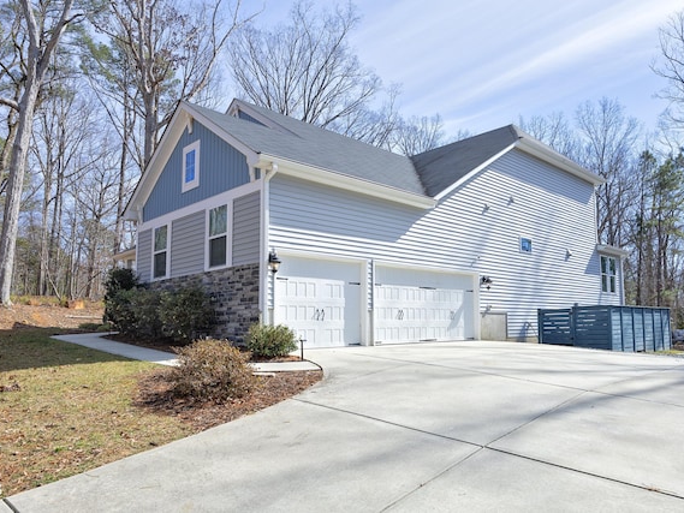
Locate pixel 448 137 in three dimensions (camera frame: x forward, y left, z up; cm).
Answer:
(3028, -670, 745)

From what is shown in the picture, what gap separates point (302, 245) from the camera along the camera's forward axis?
994cm

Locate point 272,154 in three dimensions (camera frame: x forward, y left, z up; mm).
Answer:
(9461, 1356, 1991)

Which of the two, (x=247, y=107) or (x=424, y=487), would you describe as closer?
(x=424, y=487)

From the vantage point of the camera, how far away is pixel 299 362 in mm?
8071

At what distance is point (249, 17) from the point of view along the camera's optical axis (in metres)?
20.8

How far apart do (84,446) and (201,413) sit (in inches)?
45.3

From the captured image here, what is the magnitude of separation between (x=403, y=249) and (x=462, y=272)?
99.2 inches

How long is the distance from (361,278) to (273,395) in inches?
220

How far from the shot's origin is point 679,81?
22.9m

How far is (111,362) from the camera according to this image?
8.22 meters

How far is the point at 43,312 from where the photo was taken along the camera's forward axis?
16.0 meters

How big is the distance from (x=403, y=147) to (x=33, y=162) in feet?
71.0

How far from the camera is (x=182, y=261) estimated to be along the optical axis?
40.0 feet

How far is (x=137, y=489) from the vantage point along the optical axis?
11.0ft

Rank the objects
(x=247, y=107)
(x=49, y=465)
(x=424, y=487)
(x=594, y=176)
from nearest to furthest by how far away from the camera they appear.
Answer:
(x=424, y=487) → (x=49, y=465) → (x=247, y=107) → (x=594, y=176)

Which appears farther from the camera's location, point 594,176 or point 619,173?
point 619,173

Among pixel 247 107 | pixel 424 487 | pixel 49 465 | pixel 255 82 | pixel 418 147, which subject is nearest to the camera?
pixel 424 487

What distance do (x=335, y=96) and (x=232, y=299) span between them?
1818 cm

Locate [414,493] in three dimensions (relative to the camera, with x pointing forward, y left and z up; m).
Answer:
(3.10, -0.46, -1.52)

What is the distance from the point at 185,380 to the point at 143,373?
2.06 metres

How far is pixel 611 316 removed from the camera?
47.4 ft

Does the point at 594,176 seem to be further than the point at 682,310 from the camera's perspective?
No
